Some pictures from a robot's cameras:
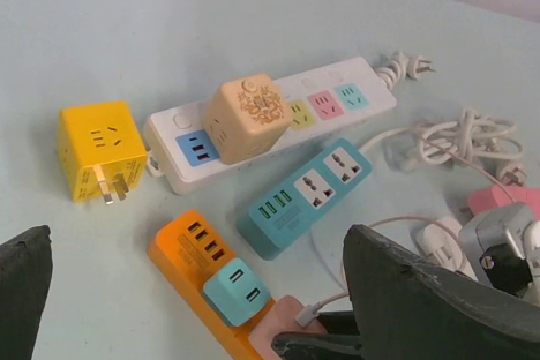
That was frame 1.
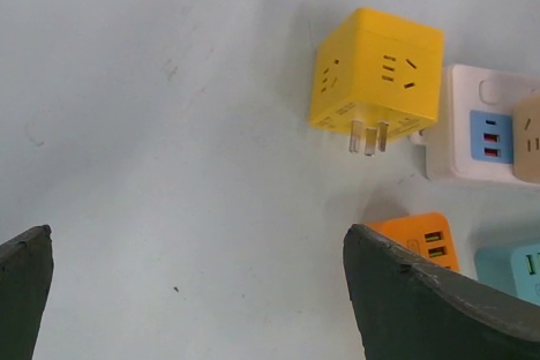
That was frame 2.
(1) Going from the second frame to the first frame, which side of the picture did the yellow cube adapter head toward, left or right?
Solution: left
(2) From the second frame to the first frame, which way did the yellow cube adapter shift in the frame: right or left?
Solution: left
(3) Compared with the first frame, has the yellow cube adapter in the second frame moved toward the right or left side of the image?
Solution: right
